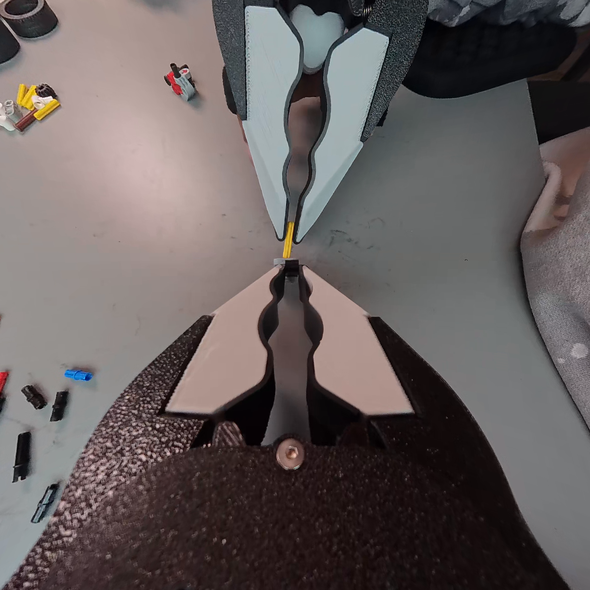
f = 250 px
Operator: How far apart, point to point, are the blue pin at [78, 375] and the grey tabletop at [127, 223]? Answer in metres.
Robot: 0.108 m.
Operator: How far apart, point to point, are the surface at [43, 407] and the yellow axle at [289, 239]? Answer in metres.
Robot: 0.178 m.
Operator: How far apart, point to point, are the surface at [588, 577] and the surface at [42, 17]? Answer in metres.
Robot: 0.579 m.
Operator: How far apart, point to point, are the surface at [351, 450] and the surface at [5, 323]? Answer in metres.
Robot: 0.231 m.
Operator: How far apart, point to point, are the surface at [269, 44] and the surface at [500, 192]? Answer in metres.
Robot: 0.193 m.
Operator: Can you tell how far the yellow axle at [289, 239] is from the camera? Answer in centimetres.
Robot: 15.7 cm.
